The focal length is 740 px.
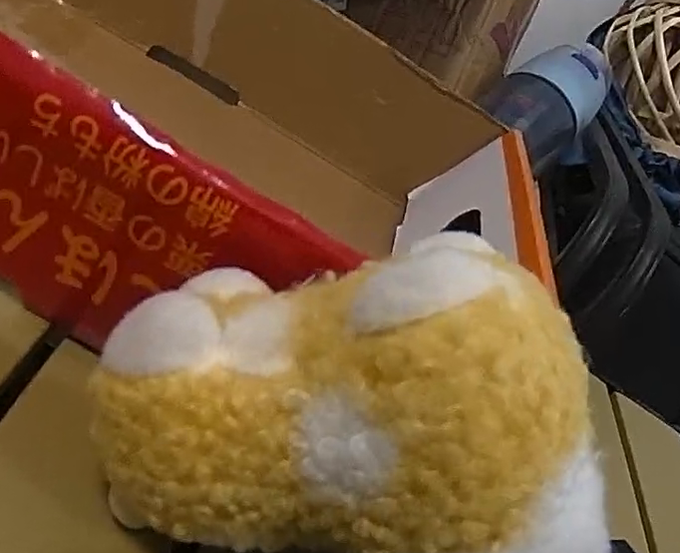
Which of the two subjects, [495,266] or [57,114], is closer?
[495,266]

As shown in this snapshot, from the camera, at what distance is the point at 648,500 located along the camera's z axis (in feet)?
1.011

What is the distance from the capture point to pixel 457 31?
20.12 inches

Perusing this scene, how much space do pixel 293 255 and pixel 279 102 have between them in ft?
0.783

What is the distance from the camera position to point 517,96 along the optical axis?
1.689ft

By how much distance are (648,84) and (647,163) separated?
8.8cm

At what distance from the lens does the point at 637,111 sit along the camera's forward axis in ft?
2.408

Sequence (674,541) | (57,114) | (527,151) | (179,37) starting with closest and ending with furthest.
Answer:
(57,114)
(674,541)
(179,37)
(527,151)

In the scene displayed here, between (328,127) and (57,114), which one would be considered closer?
(57,114)

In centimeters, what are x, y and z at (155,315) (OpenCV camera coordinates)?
(-3.2, 0.6, 12.7)

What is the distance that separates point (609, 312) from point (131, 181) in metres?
0.285

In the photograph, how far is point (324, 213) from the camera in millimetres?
355

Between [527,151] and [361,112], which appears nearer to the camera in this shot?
[361,112]

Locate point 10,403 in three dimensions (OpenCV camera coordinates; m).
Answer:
(-0.087, 0.029, 0.178)

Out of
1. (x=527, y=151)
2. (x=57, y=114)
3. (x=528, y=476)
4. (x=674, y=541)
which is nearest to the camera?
(x=528, y=476)

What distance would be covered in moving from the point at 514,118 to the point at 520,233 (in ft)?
0.886

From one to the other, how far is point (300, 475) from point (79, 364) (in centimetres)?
11.0

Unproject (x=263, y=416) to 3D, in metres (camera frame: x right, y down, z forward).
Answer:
(-0.012, 0.022, 0.116)

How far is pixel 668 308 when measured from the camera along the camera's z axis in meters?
0.564

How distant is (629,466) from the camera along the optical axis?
0.327 m

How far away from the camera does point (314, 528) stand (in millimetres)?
116

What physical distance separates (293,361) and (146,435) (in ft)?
0.096

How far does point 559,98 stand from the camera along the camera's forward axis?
0.514 meters
